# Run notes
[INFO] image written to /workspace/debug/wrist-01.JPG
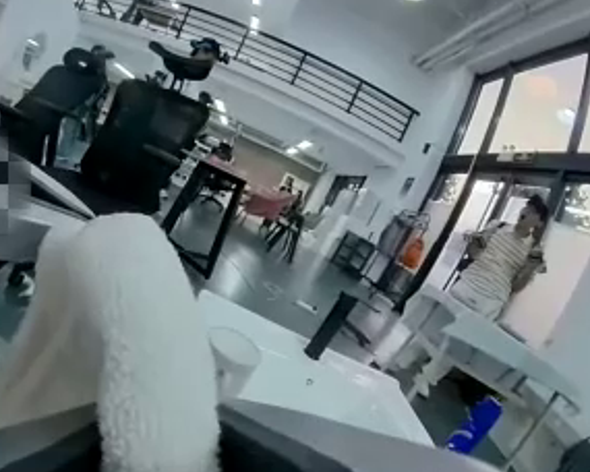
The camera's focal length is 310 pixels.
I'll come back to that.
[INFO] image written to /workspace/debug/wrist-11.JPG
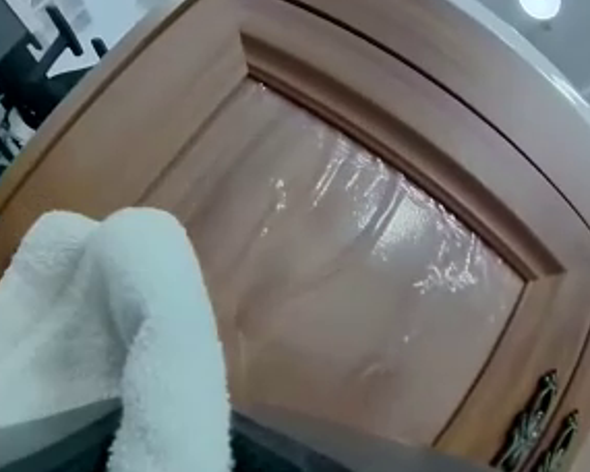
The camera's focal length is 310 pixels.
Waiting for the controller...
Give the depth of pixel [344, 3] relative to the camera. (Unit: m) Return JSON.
{"estimate_m": 0.15}
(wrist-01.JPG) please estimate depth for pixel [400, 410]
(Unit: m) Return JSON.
{"estimate_m": 0.87}
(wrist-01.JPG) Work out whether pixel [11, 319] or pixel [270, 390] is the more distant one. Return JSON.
{"estimate": "pixel [11, 319]"}
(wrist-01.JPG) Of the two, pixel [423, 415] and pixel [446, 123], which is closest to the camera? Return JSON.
{"estimate": "pixel [423, 415]"}
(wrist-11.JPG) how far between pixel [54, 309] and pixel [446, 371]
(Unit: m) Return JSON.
{"estimate_m": 0.17}
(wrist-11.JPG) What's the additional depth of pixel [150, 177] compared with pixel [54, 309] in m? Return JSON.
{"estimate_m": 0.04}
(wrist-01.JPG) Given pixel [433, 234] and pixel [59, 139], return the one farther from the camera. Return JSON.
{"estimate": "pixel [433, 234]"}
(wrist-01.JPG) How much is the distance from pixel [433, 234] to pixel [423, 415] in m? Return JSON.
{"estimate_m": 3.60}
